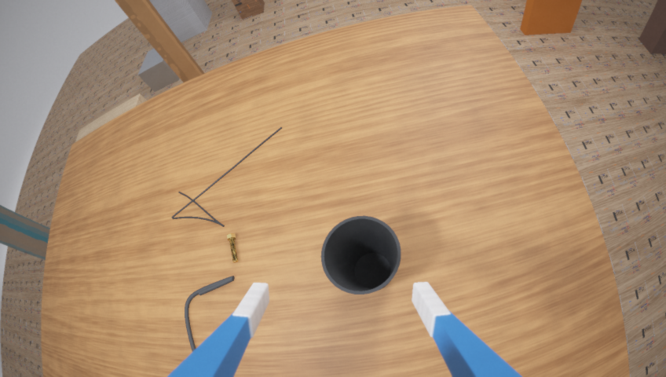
Question: Give me the range from the camera to the cup seen at x=360, y=254.
A. 0.226 metres
B. 0.144 metres
C. 0.559 metres
D. 0.356 metres
Answer: D

Question: Find the depth of the bolt seen at x=232, y=247.
A. 0.404 metres
B. 1.875 metres
C. 0.870 metres
D. 0.187 metres
Answer: A

Question: So how far away from us is the surface at x=543, y=88 in this picture?
A. 1.367 metres
B. 0.763 metres
Answer: A

Question: Quick one: depth of the surface at x=69, y=256?
A. 0.306 metres
B. 0.504 metres
Answer: B

Question: Distance of the cup seen at x=360, y=254 relative to the bolt seen at x=232, y=247?
A. 0.071 metres
B. 0.115 metres
C. 0.184 metres
Answer: C

Question: Tell me the distance from the camera to the surface at x=568, y=297.
A. 0.149 metres
B. 0.276 metres
Answer: B

